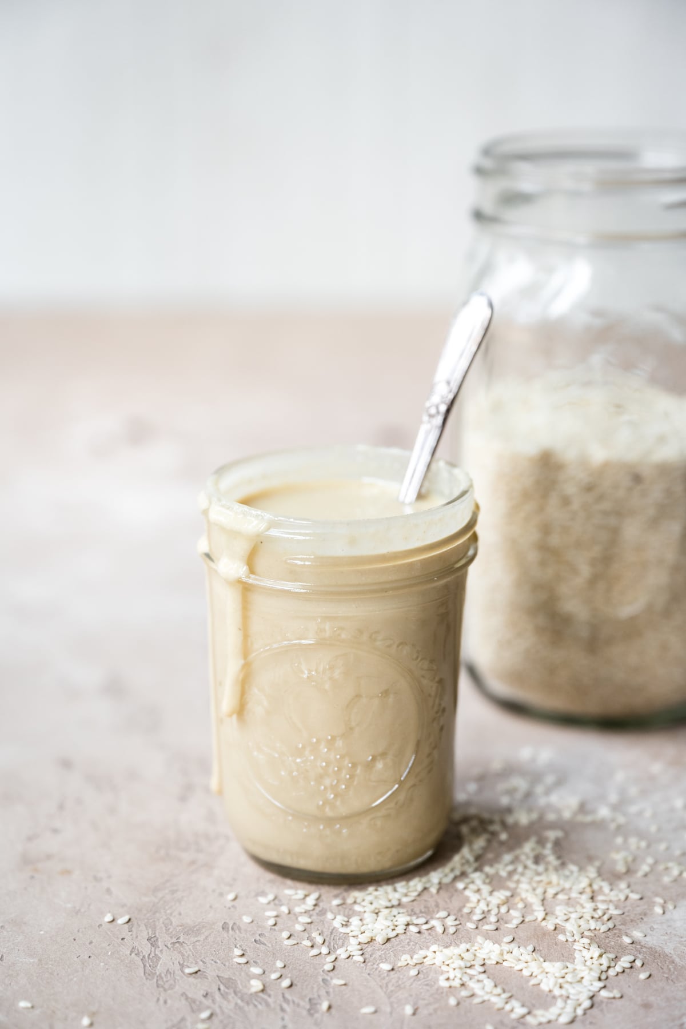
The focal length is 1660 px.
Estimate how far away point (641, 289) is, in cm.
50.9
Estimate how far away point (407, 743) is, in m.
0.426
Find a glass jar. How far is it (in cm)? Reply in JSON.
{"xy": [335, 666], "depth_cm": 41.4}
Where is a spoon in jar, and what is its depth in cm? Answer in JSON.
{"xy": [445, 388], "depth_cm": 44.0}
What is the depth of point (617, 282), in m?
0.507
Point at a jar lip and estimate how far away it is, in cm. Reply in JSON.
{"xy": [351, 462], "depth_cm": 45.7}
